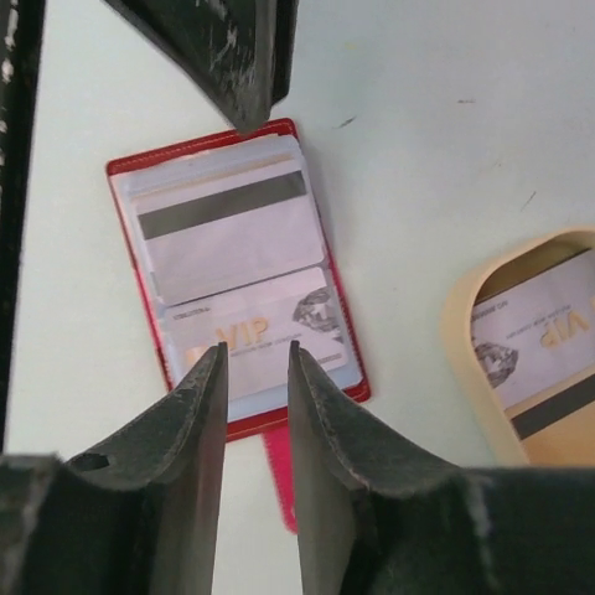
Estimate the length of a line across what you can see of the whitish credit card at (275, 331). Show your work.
Physical size ≈ 8.7 cm
Edge pixels: (176, 360), (339, 314)
Apparent size = √((339 - 176)² + (360 - 314)²) = 169 px
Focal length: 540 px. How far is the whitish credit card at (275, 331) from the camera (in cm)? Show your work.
Distance from the camera = focal length · physical size / apparent size = 540 · 8.7 / 169 = 27.8 cm
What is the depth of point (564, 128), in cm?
30.7
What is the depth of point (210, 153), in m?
0.276
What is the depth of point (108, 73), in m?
0.288
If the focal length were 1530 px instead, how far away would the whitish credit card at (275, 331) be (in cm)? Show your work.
Distance from the camera = focal length · physical size / apparent size = 1530 · 8.7 / 169 = 78.8 cm
